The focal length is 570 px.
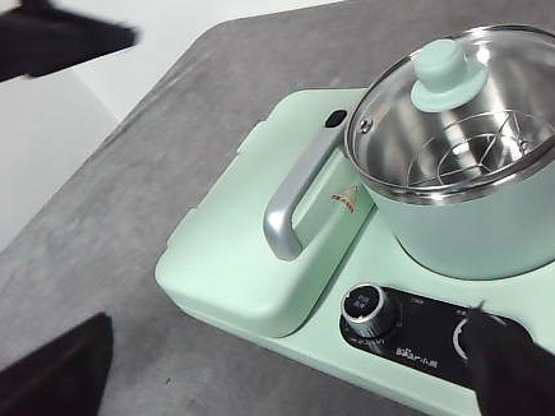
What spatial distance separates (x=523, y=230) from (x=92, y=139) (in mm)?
1436

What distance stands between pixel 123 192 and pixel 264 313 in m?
0.473

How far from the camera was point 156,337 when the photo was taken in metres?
0.591

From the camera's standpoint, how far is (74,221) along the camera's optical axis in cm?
84.7

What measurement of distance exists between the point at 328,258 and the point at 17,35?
25.8cm

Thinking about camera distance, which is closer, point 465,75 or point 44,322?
point 465,75

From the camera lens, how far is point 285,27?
36.84 inches

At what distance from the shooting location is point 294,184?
1.435ft

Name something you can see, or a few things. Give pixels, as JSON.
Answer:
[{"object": "glass lid", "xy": [470, 111]}]

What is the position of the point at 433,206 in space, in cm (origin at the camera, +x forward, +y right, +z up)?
(34.1, 9.3, 0.1)

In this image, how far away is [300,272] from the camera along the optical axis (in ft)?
1.406

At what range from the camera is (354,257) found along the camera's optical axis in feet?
1.482

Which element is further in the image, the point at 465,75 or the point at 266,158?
the point at 266,158

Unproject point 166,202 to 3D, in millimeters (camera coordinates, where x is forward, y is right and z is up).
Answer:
(756, -145, 8)

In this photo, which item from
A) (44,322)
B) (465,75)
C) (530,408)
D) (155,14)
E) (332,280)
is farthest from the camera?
(155,14)

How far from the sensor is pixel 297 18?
0.933 m

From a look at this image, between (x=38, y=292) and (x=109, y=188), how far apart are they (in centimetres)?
18.3

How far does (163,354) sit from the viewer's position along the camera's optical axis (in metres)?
0.570
